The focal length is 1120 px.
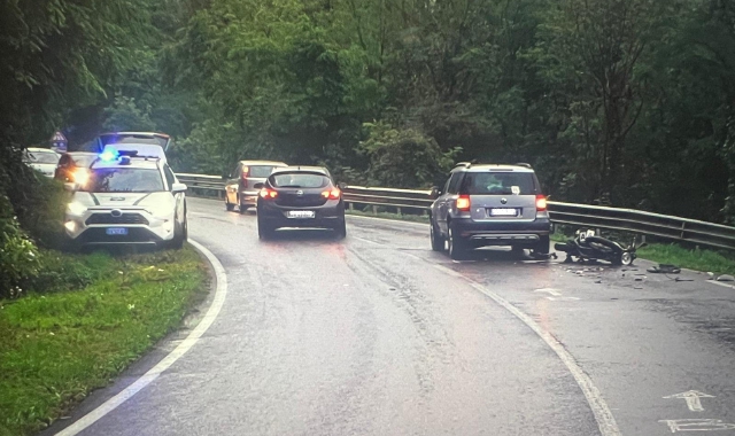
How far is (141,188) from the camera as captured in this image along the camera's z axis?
21.6 metres

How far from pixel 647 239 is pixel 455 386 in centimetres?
1830

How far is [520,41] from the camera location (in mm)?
50562

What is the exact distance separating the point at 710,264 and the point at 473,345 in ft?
34.1

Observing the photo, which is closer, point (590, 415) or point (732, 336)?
point (590, 415)

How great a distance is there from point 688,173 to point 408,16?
16.8m

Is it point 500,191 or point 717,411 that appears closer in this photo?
point 717,411

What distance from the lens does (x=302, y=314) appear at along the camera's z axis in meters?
14.2

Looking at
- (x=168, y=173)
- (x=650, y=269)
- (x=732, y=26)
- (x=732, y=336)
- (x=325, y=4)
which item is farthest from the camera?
(x=325, y=4)

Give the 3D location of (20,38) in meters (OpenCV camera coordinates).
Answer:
(-5.18, -2.68, 16.75)

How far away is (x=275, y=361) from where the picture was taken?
10945 mm

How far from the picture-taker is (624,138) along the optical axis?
41344mm

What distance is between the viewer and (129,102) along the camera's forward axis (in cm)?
6266

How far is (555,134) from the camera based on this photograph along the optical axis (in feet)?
157

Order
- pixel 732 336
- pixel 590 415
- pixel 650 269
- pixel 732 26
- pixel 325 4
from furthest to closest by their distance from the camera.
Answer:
pixel 325 4 > pixel 732 26 > pixel 650 269 > pixel 732 336 > pixel 590 415

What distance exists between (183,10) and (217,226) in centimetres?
3489

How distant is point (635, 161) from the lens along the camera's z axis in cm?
4234

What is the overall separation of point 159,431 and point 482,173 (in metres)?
13.9

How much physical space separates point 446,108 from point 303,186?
20995 mm

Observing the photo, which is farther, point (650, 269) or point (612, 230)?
point (612, 230)

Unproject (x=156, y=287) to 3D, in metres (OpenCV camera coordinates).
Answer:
(-3.10, 1.02, 16.53)

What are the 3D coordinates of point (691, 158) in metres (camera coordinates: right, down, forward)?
(11.26, -2.05, 39.00)

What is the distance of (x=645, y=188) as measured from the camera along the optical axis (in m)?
40.7
